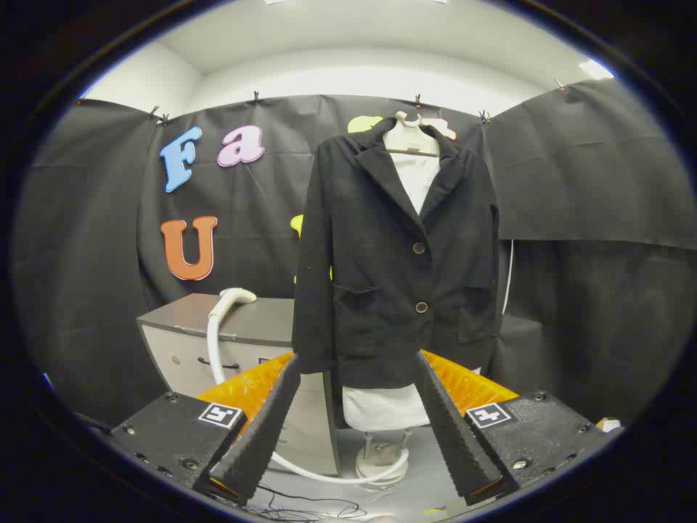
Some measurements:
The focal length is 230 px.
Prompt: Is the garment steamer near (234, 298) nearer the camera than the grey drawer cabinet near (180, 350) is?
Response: Nope

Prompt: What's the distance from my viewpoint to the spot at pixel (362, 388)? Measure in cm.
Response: Close to 40.6 cm.

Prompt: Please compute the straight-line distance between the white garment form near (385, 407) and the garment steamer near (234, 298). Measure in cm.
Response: I'd say 48.9 cm.

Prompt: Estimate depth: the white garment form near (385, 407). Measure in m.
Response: Around 0.414 m.

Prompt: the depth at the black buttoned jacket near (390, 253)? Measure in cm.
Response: 42.8 cm, roughly.

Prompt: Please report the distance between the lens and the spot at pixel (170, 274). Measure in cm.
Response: Approximately 84.2 cm.

